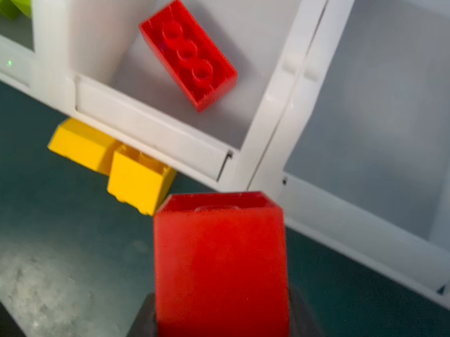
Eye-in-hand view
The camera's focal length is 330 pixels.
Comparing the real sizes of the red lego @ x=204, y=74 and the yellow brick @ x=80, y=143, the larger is the red lego.
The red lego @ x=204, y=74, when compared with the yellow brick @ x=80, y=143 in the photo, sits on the right.
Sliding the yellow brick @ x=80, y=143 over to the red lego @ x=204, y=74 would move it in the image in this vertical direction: up.
